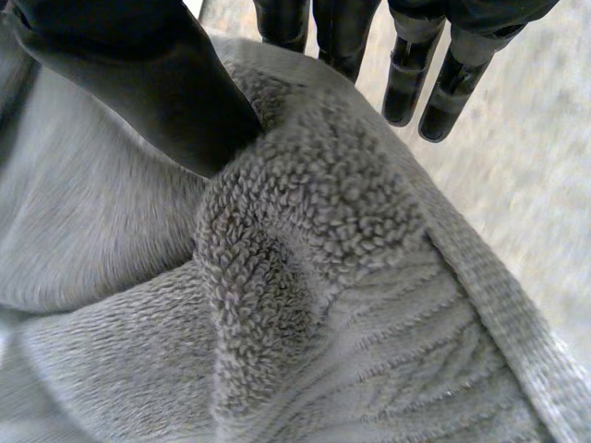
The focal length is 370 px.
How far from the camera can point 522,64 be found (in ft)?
1.64

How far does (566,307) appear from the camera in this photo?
47.7 cm

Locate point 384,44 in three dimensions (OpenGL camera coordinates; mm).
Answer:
(156, 294, -612)

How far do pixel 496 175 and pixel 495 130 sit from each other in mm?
65

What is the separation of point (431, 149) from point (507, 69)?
14.6 cm

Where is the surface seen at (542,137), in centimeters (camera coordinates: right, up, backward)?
(33.9, 11.0, -48.8)

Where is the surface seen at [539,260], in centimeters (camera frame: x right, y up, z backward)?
(33.8, -5.8, -49.2)

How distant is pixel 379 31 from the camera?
2.018 feet

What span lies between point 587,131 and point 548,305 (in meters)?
0.23

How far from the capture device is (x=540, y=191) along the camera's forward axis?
0.49m

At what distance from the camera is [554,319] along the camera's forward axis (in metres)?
0.48

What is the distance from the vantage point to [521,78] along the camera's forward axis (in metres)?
0.50

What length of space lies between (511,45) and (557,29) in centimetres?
5.2

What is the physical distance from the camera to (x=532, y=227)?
49.6 cm

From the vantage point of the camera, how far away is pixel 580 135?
0.47 metres

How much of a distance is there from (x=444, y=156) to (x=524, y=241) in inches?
6.54

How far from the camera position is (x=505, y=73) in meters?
0.51

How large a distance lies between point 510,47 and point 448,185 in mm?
208
